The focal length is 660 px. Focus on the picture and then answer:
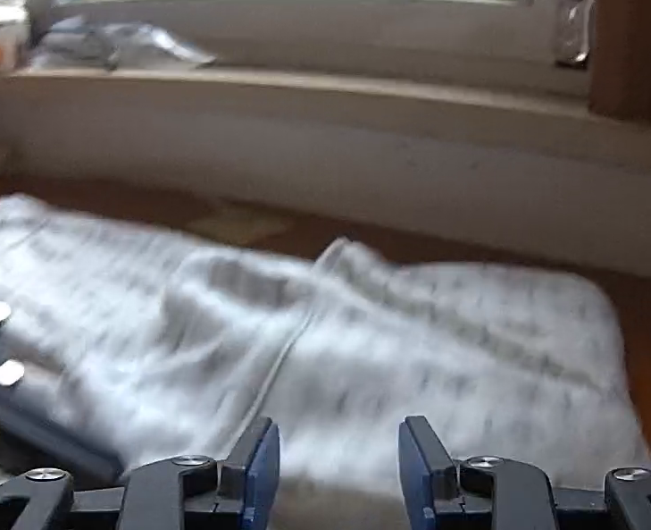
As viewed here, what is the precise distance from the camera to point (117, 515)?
8.5 centimetres

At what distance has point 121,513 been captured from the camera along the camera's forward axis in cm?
8.3

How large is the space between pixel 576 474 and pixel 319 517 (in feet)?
0.308

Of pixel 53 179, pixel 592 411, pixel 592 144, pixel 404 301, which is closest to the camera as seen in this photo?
pixel 592 411

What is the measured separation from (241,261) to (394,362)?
0.112 meters

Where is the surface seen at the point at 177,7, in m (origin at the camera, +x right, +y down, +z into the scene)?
(-0.169, -0.293, 0.717)

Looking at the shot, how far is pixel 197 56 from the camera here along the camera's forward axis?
66.1 centimetres

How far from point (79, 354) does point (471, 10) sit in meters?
0.457

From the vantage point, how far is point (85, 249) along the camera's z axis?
47.5 centimetres

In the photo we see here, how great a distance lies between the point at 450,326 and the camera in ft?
1.111

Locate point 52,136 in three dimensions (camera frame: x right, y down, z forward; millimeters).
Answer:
(-316, -149, 725)

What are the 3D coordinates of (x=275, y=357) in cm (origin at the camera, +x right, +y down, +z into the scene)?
(-2.2, 4.0, 28.8)

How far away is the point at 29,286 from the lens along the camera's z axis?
0.416 metres

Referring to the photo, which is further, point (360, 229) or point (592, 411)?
point (360, 229)

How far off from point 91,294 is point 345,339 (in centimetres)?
18.3

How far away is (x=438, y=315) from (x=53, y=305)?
22.8 centimetres

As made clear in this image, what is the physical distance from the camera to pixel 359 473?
23.1 cm

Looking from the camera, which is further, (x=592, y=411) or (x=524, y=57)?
(x=524, y=57)

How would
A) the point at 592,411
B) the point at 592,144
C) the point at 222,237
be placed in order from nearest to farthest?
1. the point at 592,411
2. the point at 592,144
3. the point at 222,237

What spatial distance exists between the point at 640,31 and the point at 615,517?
437mm

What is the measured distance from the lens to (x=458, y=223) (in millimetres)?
544

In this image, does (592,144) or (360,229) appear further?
(360,229)

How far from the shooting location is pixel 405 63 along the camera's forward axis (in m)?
0.624
